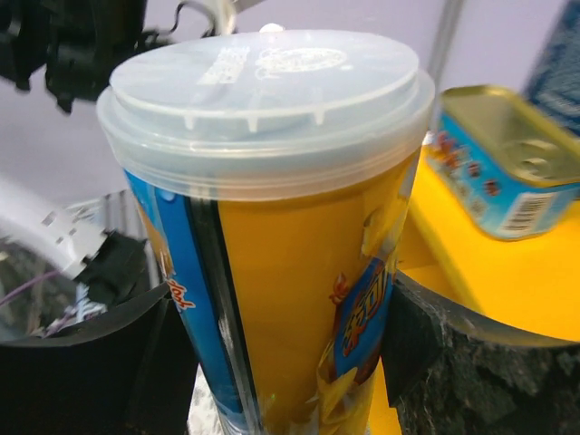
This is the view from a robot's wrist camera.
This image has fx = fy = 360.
Input: depth of pixel (528, 205)
Tell me briefly.
Output: The depth is 19.0 centimetres.
Input: Estimate the distance from the camera to pixel (98, 38). Tell me briefly.
Output: Somewhere near 22.9 centimetres.
Input: Estimate depth: pixel (475, 184). Tell me briefly.
Output: I'd estimate 21.4 centimetres.
Input: Pixel (108, 178) and pixel (497, 394): which is further from the camera? Tell me briefly.
Output: It's pixel (108, 178).
Input: So how far is pixel (96, 178) from pixel (528, 205)? Tell me briefly.
Output: roughly 77.2 centimetres
Input: Does pixel (420, 362) sit beyond the 4.1 centimetres mark from the camera? (Y/N)
Output: Y
Input: please estimate depth for pixel (96, 178)
Tell me briefly.
Output: About 73.7 centimetres from the camera.
